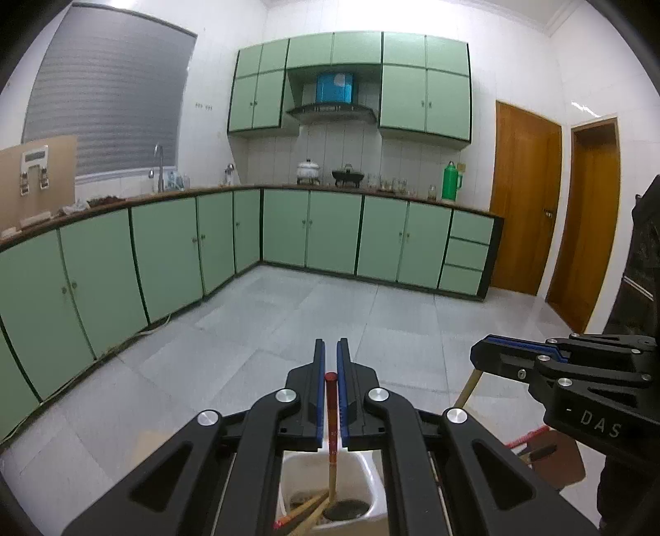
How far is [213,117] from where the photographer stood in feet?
6.237

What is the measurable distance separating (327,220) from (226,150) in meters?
1.370

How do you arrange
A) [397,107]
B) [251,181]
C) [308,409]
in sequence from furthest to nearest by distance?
[251,181]
[397,107]
[308,409]

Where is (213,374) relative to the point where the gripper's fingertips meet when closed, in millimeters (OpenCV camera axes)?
(-544, 407, 905)

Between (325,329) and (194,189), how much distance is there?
129.6 centimetres

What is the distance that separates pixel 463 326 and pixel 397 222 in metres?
0.961

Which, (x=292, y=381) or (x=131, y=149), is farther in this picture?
(x=131, y=149)

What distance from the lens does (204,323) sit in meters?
1.411

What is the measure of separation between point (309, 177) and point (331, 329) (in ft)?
4.808

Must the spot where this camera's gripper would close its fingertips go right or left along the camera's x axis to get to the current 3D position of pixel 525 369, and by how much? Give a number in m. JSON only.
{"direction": "right", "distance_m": 0.102}

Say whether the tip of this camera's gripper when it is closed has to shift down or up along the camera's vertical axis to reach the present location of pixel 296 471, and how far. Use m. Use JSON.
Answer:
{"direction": "down", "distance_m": 0.133}

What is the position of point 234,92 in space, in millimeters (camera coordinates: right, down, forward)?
(-1008, -1974, 1975)

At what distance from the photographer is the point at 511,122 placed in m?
1.696

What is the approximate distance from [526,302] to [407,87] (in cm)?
236.2

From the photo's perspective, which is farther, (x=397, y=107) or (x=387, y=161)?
(x=387, y=161)

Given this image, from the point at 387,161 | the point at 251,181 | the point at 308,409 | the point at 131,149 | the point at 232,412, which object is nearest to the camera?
the point at 308,409

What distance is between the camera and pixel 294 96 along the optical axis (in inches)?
81.96

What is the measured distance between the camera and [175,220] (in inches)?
50.52

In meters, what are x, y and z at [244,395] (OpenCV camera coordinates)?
(-0.365, 0.491, 0.957)

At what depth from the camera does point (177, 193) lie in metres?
1.269

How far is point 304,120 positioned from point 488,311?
248.4 centimetres

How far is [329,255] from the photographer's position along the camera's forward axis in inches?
87.84

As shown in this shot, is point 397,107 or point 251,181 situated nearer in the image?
point 397,107

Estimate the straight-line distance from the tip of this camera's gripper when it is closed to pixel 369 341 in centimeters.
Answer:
133.5

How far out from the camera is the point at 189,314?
148.3 centimetres

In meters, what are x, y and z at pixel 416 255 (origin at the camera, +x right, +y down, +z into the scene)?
(0.714, -0.204, 2.001)

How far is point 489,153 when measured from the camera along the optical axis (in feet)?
6.297
